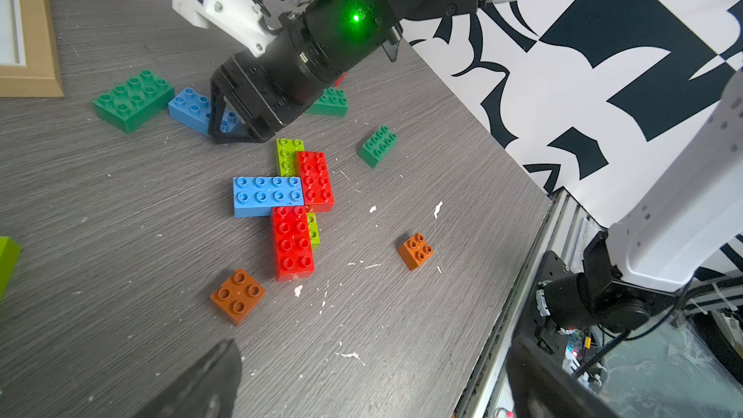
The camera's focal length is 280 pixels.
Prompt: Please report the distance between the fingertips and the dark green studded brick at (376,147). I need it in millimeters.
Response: 331

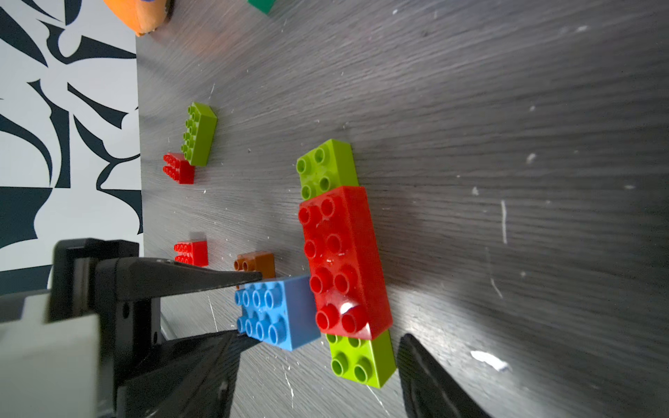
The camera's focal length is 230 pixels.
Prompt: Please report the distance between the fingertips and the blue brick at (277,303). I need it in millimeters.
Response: 40

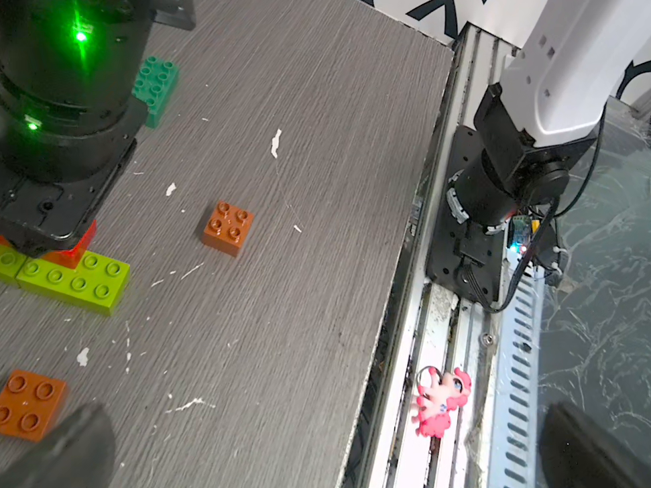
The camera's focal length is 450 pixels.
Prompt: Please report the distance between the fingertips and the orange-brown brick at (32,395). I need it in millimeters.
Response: 254

